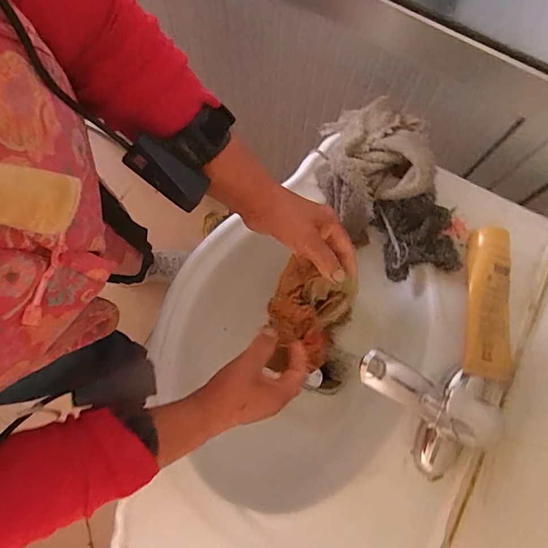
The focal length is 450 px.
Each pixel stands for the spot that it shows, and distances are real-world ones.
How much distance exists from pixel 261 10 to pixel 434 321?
469mm

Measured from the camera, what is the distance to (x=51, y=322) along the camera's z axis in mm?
303

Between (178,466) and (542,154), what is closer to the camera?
(178,466)

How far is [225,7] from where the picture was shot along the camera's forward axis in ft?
2.034

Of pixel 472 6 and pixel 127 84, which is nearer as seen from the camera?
pixel 127 84

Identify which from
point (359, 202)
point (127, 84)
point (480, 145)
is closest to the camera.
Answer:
point (127, 84)

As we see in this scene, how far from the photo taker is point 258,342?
0.456 meters

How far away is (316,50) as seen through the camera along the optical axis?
0.609 meters

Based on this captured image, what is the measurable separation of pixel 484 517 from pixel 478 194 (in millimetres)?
401

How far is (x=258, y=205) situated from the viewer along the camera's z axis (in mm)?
418

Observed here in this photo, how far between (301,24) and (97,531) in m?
1.379

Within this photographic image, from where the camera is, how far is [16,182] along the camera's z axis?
0.194 m

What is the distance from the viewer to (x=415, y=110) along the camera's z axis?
0.613 meters

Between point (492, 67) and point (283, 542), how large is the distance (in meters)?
0.580

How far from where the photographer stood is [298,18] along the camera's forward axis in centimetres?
58.1

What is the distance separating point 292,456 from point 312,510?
7.3cm

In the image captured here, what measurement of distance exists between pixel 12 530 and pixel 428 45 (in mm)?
607

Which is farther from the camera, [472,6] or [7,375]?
[472,6]

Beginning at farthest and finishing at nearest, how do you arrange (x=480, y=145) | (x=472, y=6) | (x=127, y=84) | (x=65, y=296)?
1. (x=480, y=145)
2. (x=472, y=6)
3. (x=127, y=84)
4. (x=65, y=296)

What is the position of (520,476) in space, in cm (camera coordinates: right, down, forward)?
(24.0, 19.8, 43.5)

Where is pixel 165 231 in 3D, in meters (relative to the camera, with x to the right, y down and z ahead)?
(-0.309, -0.120, 1.270)

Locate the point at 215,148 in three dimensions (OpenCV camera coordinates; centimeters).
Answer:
(-5.2, -11.2, 39.7)

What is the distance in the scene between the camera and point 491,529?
44.1 centimetres
